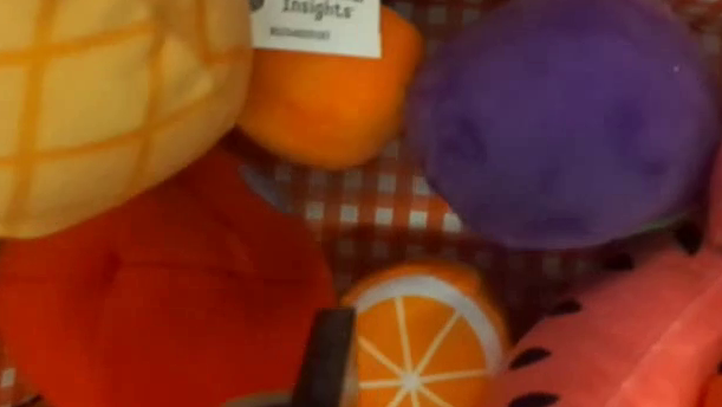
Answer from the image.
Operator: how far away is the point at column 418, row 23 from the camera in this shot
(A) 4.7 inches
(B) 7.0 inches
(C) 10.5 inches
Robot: (C) 10.5 inches
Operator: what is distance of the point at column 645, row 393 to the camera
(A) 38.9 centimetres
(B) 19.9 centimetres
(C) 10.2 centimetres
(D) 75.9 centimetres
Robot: (B) 19.9 centimetres
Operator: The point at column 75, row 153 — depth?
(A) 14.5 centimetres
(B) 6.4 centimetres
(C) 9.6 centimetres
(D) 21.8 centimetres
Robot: (A) 14.5 centimetres
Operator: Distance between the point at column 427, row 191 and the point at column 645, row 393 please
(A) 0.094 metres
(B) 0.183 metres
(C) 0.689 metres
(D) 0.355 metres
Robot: (A) 0.094 metres
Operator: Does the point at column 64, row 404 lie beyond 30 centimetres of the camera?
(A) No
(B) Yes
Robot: (A) No
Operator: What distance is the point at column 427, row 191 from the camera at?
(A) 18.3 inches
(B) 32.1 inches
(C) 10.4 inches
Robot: (C) 10.4 inches
